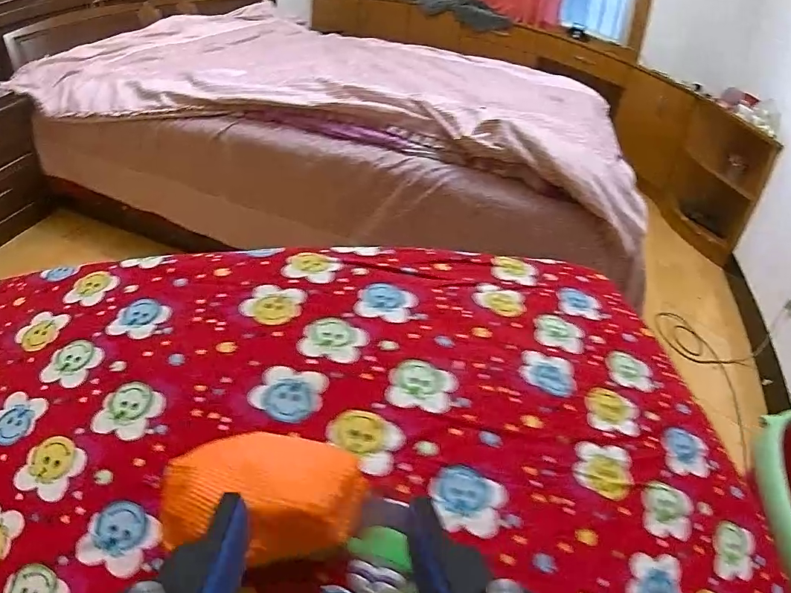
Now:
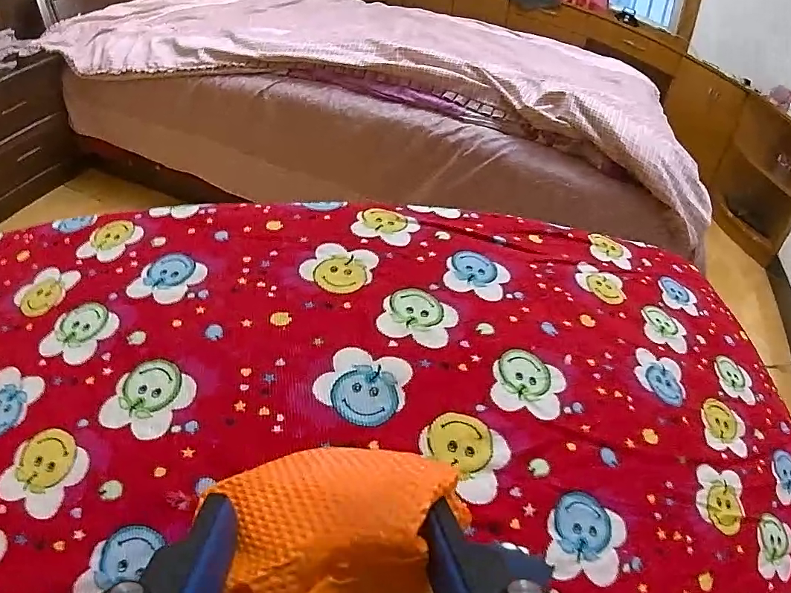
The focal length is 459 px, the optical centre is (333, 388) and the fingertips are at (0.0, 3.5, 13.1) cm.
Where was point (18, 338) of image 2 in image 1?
[22, 368]
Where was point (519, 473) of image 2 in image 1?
[409, 452]
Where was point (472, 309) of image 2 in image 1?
[379, 331]
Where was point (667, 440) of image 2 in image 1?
[550, 424]
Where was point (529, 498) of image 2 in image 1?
[417, 471]
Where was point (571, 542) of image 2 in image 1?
[451, 503]
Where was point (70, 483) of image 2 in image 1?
[72, 475]
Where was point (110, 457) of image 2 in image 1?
[102, 454]
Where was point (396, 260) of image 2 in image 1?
[319, 295]
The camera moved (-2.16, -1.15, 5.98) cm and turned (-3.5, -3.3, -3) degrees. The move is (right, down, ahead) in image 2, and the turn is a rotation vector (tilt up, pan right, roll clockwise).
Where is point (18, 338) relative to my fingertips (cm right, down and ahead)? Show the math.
Same point in image 1: (22, 368)
Lens distortion: too large to triangulate
Depth ~ 19.1 cm
Right of the camera ~ -15.9 cm
Down from the camera ~ -2.5 cm
From the fingertips = (right, down, depth) - fingertips = (-15.9, -2.5, 19.1) - (0.0, 3.5, 13.1) = (-15.9, -6.0, 6.0) cm
Between the fingers? no
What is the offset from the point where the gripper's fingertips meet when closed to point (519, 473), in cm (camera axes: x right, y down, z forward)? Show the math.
Same point in image 1: (409, 452)
Lens distortion: too large to triangulate
Depth ~ 16.1 cm
Right of the camera ~ 7.0 cm
Down from the camera ~ 3.2 cm
From the fingertips = (right, down, depth) - fingertips = (7.0, 3.2, 16.1) - (0.0, 3.5, 13.1) = (7.0, -0.3, 3.0) cm
Between the fingers? no
